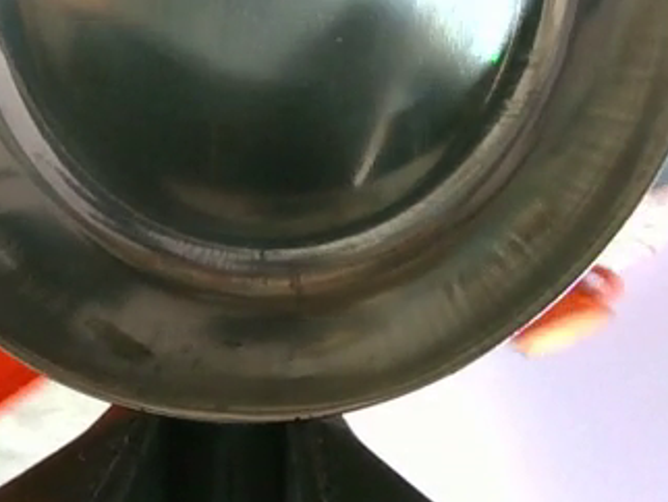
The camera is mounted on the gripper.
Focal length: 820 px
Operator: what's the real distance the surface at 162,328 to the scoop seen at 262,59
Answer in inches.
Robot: 1.8
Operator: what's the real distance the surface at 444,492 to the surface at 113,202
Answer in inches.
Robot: 25.9
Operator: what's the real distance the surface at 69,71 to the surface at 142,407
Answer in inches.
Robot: 2.1
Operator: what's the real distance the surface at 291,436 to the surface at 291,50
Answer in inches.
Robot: 2.3
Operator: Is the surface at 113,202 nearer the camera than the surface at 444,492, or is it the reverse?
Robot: surface at 113,202
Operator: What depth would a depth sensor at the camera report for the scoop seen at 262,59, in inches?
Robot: 5.0
